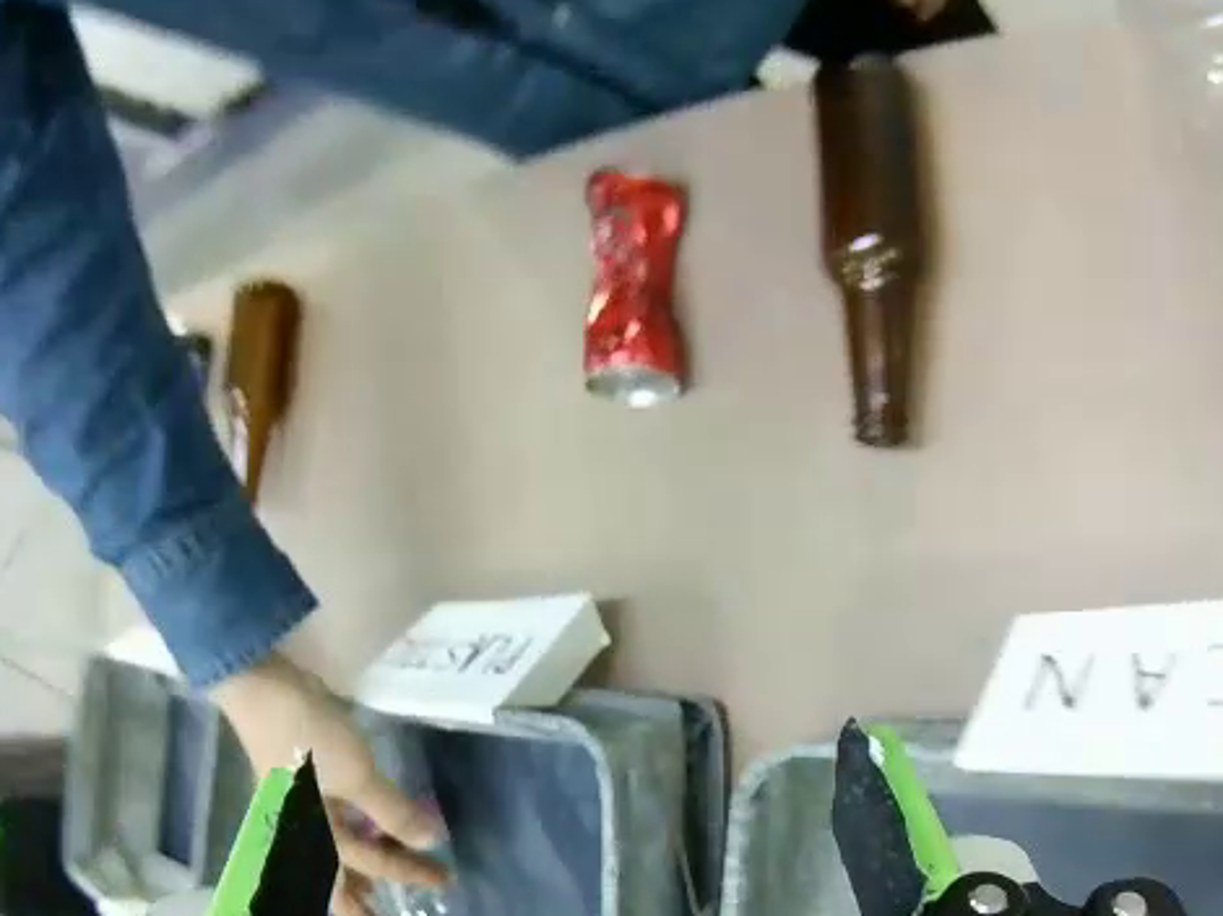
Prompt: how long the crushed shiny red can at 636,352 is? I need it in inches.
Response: 5.1 inches.

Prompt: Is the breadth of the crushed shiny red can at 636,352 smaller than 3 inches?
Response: Yes

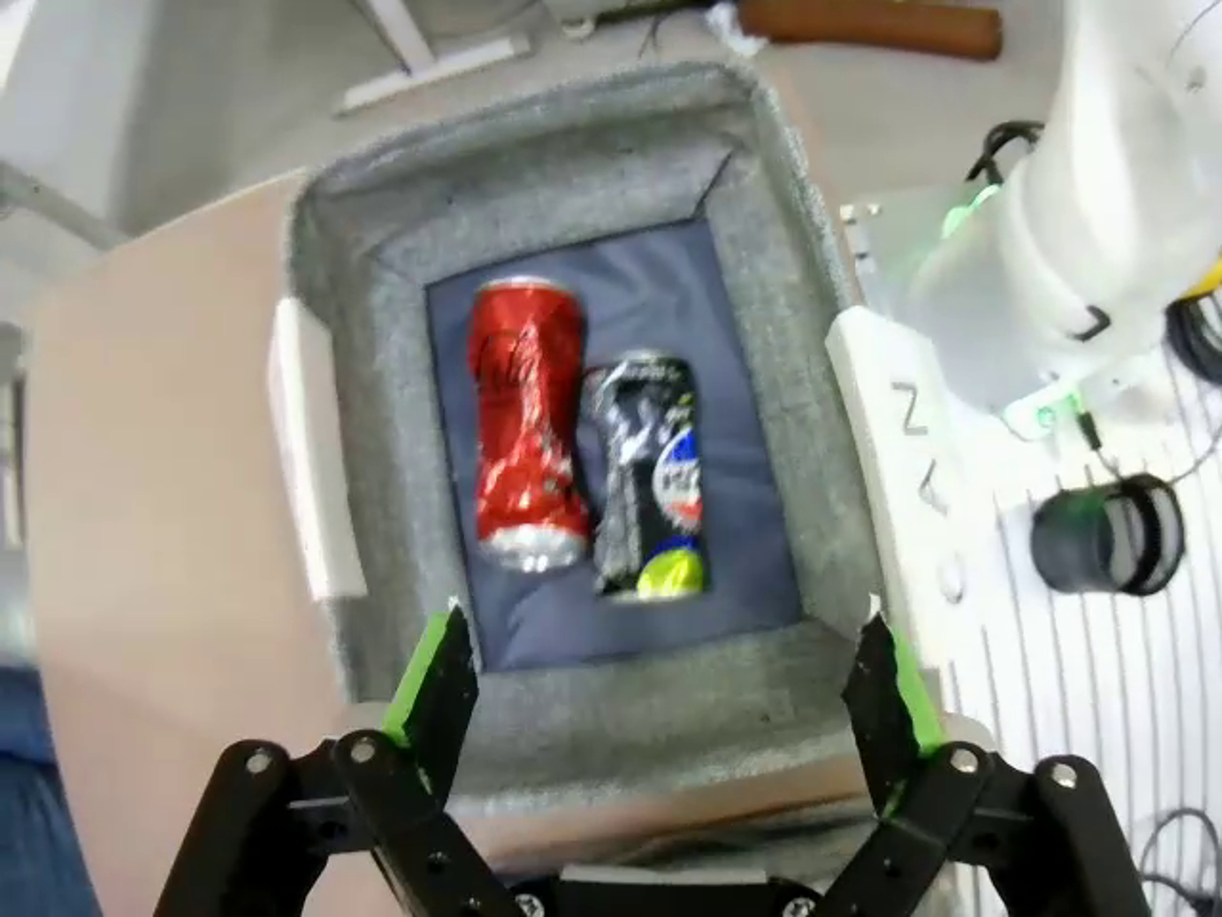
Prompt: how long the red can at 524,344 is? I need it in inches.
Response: 5.2 inches.

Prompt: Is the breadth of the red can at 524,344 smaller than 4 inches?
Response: Yes

